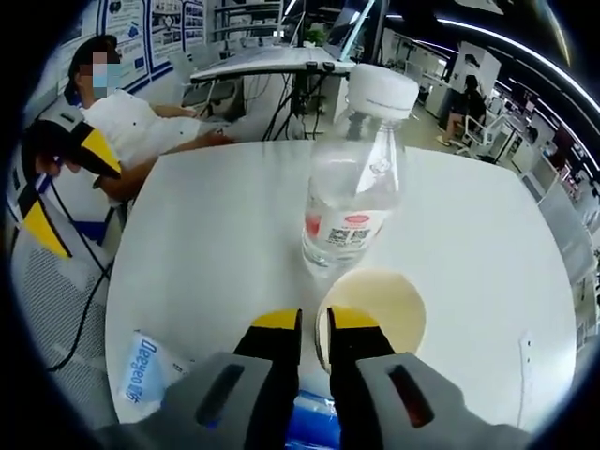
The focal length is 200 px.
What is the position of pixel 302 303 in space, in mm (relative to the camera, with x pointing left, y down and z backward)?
(7, 78, -173)

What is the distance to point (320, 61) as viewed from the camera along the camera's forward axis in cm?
21.8

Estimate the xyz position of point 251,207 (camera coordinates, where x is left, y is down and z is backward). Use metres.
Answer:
(0.071, -0.014, -0.235)

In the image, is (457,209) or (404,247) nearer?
(404,247)

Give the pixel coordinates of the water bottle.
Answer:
[354,187]

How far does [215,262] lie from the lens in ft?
0.61

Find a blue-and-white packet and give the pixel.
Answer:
(148, 370)

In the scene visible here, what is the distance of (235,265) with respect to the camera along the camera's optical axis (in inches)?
7.40

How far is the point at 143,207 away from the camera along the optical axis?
0.713ft

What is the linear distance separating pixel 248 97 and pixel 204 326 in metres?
1.63

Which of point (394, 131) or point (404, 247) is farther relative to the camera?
point (404, 247)

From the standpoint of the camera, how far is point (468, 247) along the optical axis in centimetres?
22.7

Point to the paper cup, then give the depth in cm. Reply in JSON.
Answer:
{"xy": [374, 302], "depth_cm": 11.5}

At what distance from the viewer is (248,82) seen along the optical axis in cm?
119.7

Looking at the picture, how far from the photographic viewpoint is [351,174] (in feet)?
0.30

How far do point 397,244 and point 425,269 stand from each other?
0.159 ft

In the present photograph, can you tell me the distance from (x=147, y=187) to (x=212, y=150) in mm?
133

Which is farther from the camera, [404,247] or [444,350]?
[404,247]

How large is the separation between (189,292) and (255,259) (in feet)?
0.26

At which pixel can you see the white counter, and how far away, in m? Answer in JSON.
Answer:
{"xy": [206, 244], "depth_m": 0.198}

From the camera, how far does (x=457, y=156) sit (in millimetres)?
404
